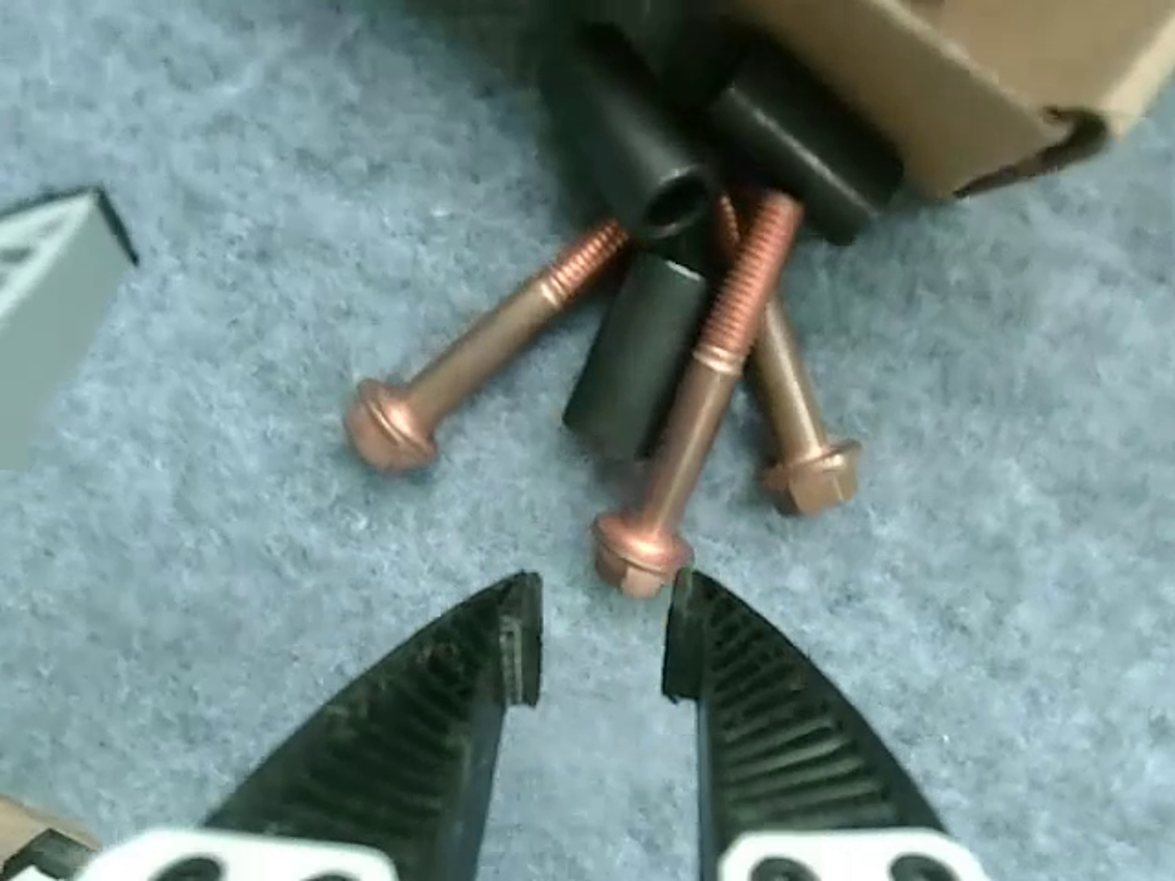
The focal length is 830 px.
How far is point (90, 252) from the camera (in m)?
0.098
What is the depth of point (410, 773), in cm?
8.4
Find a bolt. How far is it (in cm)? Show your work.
Location: (643, 549)
Opposite edges: (618, 585), (781, 270)
Size in the image = √((781 - 618)² + (585 - 270)²) = 355 px
Actual size ≈ 6.3 cm
Distance from the camera = focal length · actual size / size in the image = 830 · 6.3 / 355 = 14.7 cm
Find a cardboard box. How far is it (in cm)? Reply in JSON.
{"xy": [994, 92], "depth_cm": 10.4}
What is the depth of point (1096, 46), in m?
0.105
